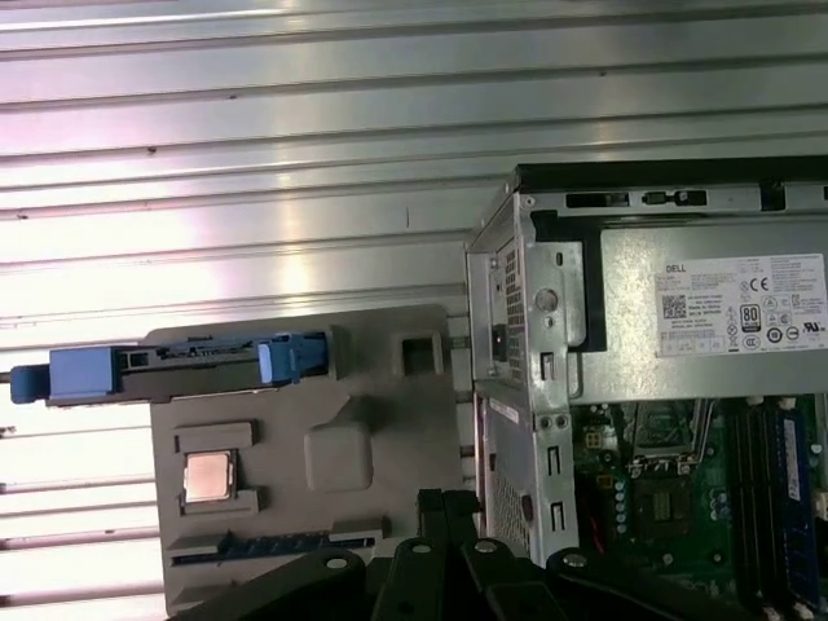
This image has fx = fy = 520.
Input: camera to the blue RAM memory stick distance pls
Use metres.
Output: Roughly 0.343 metres
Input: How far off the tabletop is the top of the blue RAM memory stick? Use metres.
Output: Roughly 0.045 metres
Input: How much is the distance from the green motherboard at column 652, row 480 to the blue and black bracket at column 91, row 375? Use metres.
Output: Roughly 0.349 metres
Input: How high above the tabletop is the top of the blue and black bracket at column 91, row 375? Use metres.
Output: Roughly 0.168 metres
